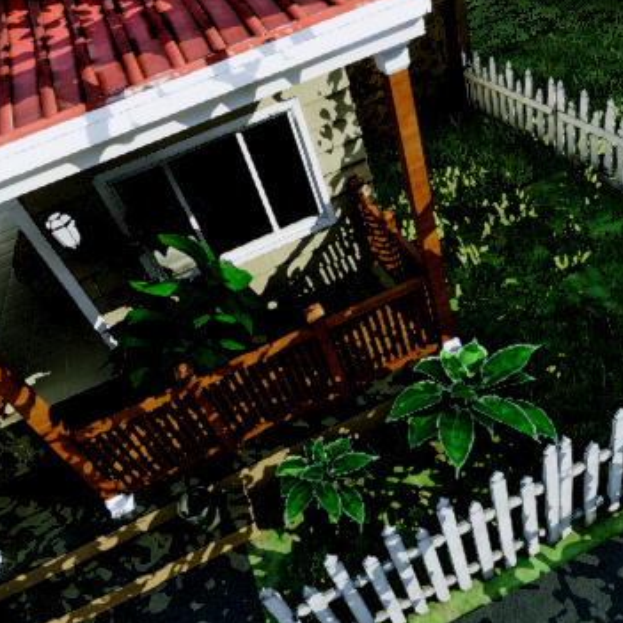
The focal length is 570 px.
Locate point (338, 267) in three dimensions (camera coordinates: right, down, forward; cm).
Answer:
(33, -50, 652)

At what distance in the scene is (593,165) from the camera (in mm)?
7117

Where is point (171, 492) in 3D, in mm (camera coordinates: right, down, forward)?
(-1193, 1571, 4970)

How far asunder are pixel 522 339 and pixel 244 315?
2.87 meters

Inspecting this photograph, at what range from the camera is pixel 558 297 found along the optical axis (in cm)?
585

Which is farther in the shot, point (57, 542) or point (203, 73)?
point (57, 542)

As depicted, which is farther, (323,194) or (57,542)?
(323,194)

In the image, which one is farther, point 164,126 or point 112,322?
point 112,322

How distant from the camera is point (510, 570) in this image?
4.06 meters

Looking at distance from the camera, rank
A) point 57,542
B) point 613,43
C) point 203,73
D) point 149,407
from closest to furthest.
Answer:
1. point 203,73
2. point 149,407
3. point 57,542
4. point 613,43

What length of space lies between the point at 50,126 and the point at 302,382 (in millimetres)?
3203

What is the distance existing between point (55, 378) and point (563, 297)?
574 cm

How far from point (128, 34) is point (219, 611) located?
415cm

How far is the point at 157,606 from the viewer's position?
4675 mm

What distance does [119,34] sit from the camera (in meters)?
3.49

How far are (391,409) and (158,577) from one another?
241 centimetres

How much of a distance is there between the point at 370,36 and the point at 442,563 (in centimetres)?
362

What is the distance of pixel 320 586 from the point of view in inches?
172

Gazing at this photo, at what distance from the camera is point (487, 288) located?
6277mm

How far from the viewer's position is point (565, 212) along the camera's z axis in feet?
22.6

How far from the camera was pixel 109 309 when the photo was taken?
19.6 feet

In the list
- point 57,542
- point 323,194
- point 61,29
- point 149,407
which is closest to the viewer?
point 61,29

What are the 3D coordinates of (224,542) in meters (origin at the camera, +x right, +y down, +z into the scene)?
(-0.71, 1.94, 4.77)
